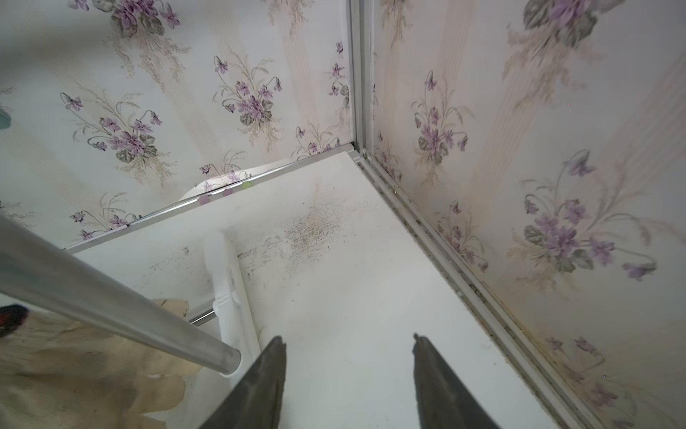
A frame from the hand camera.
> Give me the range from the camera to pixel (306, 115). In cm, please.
54.9cm
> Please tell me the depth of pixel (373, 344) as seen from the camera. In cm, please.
30.5cm
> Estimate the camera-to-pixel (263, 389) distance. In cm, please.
7.4cm
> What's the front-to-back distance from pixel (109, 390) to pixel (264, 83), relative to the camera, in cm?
25.4cm
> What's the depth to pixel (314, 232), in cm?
42.2cm
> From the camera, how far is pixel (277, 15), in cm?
41.5cm
